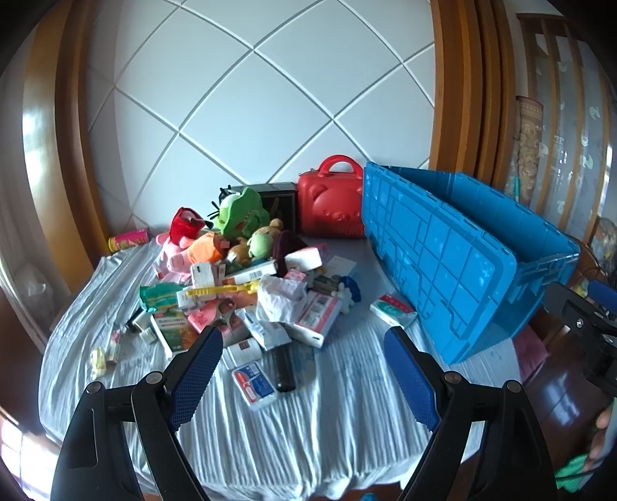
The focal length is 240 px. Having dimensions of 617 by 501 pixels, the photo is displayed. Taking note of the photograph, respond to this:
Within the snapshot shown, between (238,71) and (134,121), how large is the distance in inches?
18.14

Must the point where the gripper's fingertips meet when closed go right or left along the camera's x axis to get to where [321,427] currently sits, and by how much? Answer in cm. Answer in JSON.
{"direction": "right", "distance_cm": 3.1}

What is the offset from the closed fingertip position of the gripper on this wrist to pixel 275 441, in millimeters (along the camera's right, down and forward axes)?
(-46, 266, 187)

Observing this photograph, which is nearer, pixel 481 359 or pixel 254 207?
pixel 481 359

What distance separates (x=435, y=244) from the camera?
391 mm

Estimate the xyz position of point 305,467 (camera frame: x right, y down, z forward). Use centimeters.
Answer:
(0.3, 32.8, 27.6)

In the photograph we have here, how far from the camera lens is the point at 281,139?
814 mm

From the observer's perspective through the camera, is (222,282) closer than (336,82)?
Yes

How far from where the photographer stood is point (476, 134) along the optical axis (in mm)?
703

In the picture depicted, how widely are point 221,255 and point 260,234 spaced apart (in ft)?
0.446

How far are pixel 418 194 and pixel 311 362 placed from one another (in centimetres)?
41.4

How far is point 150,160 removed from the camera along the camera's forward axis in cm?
75.8

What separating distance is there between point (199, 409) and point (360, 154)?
98.7 centimetres

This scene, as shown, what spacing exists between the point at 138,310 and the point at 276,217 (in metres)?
0.558

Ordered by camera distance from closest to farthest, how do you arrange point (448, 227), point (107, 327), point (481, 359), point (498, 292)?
1. point (498, 292)
2. point (448, 227)
3. point (481, 359)
4. point (107, 327)

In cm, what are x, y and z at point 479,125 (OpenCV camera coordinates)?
(75.2, -58.9, 67.7)

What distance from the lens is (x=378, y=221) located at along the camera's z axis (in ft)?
2.089

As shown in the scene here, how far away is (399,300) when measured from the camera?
1.985 ft

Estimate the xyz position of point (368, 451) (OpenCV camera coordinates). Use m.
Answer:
(0.109, 0.316, 0.294)

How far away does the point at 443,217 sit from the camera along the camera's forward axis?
1.200 feet

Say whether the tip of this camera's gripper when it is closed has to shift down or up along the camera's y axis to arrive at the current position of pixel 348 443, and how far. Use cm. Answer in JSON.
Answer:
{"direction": "down", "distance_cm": 26.9}

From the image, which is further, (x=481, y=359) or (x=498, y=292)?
(x=481, y=359)

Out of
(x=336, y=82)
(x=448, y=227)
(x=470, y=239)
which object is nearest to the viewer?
(x=470, y=239)

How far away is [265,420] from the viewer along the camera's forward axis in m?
0.350

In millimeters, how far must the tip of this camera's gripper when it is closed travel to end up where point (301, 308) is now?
373

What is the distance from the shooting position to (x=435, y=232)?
0.386 metres

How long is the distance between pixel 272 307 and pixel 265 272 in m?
0.093
